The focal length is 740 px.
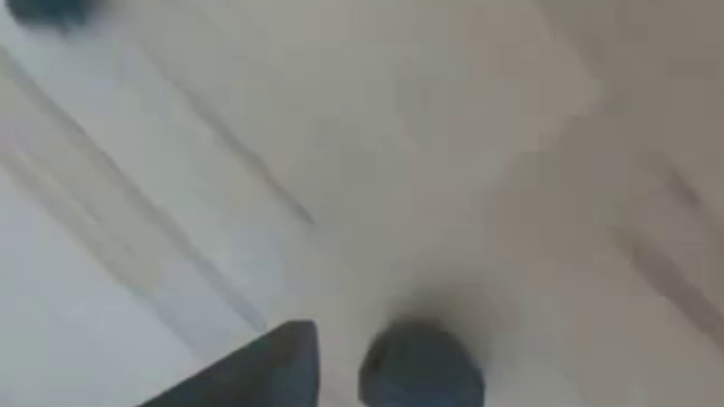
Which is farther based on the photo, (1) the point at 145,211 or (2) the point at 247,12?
(1) the point at 145,211

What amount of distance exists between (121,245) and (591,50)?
11.7 centimetres

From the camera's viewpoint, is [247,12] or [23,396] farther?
[23,396]

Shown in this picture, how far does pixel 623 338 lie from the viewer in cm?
15.2

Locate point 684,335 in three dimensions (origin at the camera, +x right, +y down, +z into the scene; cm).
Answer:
(6.8, 2.8, 14.7)

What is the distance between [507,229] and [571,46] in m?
0.04

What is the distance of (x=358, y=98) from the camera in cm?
15.1

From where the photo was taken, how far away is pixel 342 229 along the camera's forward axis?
163mm

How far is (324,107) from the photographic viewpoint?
0.504 ft

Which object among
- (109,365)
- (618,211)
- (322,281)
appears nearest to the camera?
(618,211)

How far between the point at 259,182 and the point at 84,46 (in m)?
0.04

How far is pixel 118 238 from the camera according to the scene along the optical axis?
18.3 centimetres

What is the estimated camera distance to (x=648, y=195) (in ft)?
0.46

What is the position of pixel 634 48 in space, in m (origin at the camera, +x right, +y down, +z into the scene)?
(0.050, -0.028, 0.130)

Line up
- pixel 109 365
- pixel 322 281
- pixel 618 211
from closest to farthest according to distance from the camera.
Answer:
pixel 618 211, pixel 322 281, pixel 109 365

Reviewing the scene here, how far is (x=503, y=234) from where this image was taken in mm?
152

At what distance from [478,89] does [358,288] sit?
0.05 meters

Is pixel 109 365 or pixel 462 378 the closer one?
pixel 462 378

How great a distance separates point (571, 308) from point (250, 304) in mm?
75

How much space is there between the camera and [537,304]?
0.16m

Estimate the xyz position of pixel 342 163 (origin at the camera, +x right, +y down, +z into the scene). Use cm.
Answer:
(-0.3, -0.8, 15.7)

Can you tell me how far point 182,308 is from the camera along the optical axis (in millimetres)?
185
